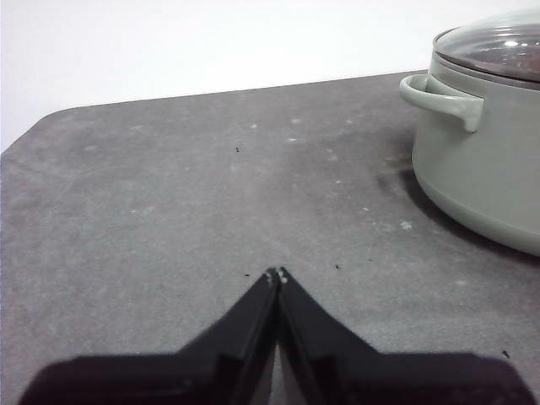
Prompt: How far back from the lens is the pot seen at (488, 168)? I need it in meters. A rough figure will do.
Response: 0.27 m

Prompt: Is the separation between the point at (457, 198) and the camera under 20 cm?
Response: nope

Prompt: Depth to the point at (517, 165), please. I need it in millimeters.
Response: 256 mm

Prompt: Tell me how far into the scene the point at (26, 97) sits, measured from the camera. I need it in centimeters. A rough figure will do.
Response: 72 cm

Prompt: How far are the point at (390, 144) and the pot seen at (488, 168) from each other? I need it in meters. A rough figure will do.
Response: 0.23 m

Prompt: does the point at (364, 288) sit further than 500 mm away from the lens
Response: nope

